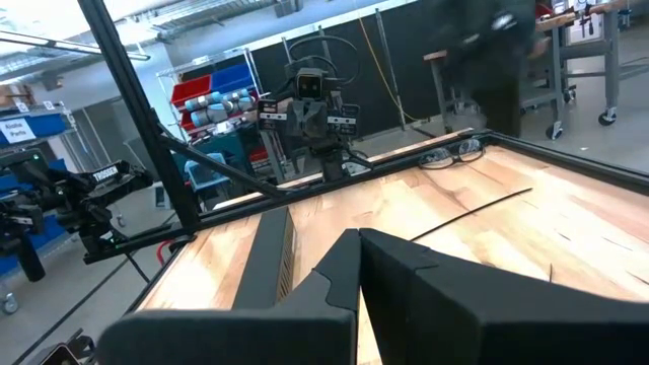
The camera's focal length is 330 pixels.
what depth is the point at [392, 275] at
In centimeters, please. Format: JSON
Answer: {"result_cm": 7}
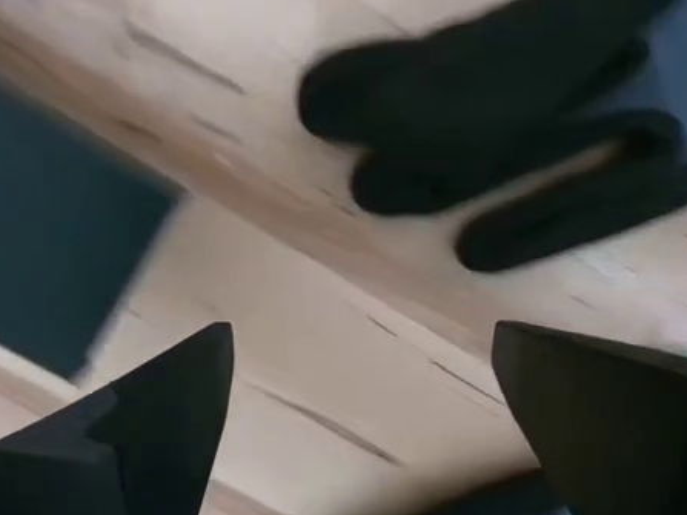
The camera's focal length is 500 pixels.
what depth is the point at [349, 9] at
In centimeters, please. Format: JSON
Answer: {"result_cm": 13}
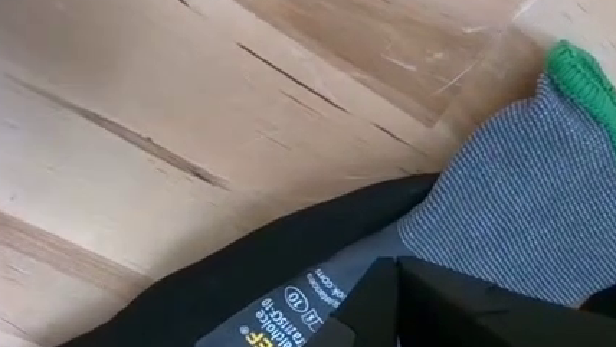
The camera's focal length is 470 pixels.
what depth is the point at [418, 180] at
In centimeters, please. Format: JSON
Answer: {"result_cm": 13}
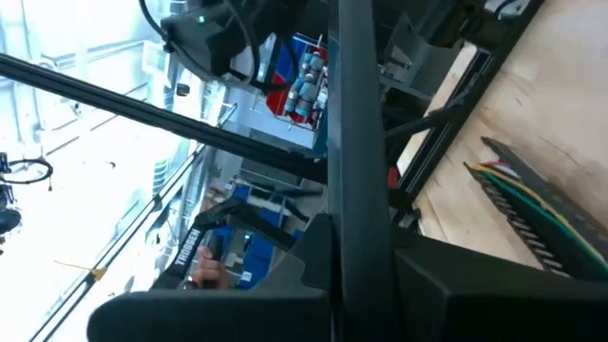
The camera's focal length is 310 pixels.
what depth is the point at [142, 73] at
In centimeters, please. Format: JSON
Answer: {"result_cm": 409}
